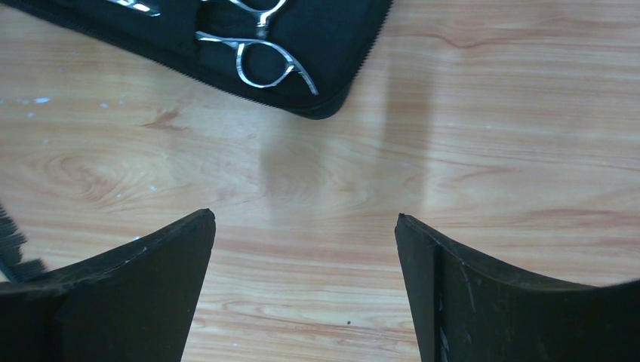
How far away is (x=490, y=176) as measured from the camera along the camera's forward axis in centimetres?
17.5

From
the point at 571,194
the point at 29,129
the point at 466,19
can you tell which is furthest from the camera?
the point at 29,129

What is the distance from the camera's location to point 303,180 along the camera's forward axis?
7.36 inches

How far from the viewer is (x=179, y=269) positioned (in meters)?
0.112

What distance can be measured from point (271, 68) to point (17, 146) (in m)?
0.173

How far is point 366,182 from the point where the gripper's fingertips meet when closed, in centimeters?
5.1

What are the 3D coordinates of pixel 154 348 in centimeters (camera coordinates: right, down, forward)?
(-4.8, 5.0, 9.5)

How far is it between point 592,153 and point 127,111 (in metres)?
0.251

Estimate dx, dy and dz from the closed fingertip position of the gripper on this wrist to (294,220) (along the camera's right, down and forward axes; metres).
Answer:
(-0.007, 0.007, 0.047)

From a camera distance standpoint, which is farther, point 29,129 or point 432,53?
point 29,129

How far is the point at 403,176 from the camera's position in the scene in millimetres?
180

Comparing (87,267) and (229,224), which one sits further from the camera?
(229,224)

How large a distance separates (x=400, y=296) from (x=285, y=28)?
0.171m

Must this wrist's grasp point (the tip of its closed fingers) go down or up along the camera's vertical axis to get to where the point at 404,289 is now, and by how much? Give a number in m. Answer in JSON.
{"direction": "down", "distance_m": 0.052}

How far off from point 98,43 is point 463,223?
0.738 feet

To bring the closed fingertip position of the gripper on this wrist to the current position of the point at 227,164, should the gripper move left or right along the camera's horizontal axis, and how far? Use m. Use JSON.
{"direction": "left", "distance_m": 0.046}

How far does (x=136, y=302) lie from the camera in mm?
86

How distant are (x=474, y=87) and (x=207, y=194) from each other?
15.9 centimetres

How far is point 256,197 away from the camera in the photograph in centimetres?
19.4

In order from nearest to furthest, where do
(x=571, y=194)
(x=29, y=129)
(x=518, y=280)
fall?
(x=518, y=280) → (x=571, y=194) → (x=29, y=129)

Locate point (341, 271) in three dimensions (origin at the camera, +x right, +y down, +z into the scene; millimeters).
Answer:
(16, 58, 206)

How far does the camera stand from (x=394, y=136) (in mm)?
173

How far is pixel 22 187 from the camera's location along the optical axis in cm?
20.9

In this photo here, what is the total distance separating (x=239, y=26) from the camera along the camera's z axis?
0.151 meters

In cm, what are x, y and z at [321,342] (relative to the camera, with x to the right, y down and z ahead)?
(0.4, 11.5, 22.8)

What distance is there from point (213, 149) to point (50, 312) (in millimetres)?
134

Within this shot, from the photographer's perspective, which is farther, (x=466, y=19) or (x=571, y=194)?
(x=571, y=194)
